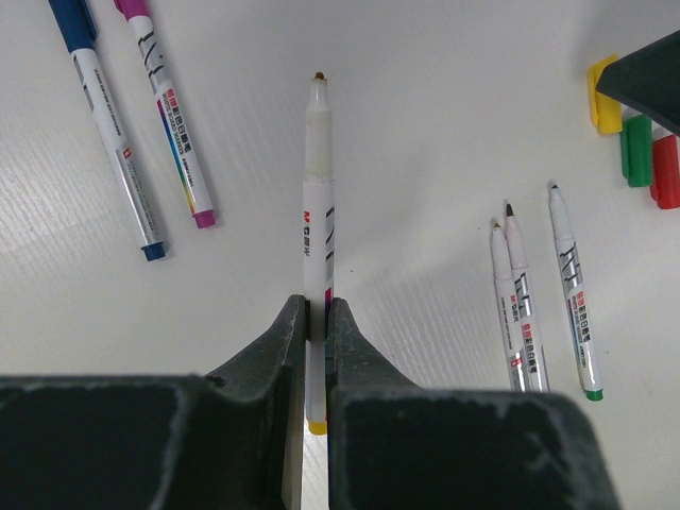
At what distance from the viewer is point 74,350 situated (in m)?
0.203

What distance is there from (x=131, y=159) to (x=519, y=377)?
0.238 meters

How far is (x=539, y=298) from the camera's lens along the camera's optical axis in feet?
0.786

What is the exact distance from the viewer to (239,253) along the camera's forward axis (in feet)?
0.693

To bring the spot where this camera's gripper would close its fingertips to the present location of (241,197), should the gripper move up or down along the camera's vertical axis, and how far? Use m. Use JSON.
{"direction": "up", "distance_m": 0.049}

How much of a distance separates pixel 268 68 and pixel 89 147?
9.3 cm

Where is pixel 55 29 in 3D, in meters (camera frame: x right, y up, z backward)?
(-0.129, 0.104, -0.188)

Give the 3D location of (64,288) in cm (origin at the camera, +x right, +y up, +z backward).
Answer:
(-13.3, -1.5, -20.0)

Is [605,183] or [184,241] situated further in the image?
[605,183]

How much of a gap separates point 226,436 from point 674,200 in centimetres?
29.0

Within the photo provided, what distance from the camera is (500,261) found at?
23.3 centimetres

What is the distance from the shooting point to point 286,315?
12.0 cm

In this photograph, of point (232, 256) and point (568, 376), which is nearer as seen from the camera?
point (232, 256)

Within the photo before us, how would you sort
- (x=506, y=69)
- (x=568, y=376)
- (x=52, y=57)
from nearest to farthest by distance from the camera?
(x=52, y=57) < (x=506, y=69) < (x=568, y=376)

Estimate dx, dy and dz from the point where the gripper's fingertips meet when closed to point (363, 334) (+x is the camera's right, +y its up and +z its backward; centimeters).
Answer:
(1.2, -2.2, -7.6)

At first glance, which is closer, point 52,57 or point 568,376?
point 52,57

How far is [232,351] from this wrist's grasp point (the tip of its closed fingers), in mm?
92

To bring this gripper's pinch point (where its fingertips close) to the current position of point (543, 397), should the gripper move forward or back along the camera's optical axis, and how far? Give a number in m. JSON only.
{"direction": "back", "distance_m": 0.114}

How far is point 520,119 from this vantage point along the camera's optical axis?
227mm

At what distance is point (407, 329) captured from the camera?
9.00 inches

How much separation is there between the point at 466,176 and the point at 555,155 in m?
0.054

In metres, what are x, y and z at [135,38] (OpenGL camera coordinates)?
(-0.095, 0.103, -0.193)

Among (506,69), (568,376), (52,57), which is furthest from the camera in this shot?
(568,376)

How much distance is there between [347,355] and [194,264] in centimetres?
13.9

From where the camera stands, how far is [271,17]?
20.2cm

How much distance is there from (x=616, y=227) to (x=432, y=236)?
115 mm

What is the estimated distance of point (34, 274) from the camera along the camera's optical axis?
197 mm
